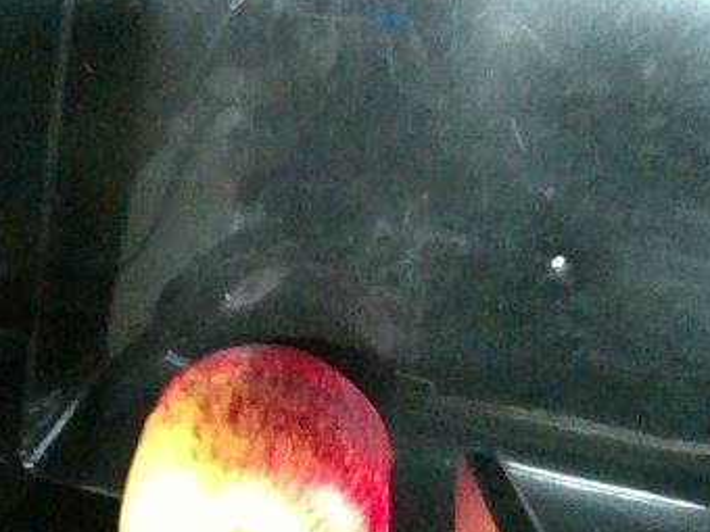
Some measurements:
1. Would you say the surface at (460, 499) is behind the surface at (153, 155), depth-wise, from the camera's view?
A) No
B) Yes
A
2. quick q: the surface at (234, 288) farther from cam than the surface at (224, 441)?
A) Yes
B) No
A
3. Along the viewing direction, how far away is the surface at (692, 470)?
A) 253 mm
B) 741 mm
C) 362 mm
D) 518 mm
A
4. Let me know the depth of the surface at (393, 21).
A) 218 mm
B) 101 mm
A
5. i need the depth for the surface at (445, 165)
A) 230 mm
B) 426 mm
A
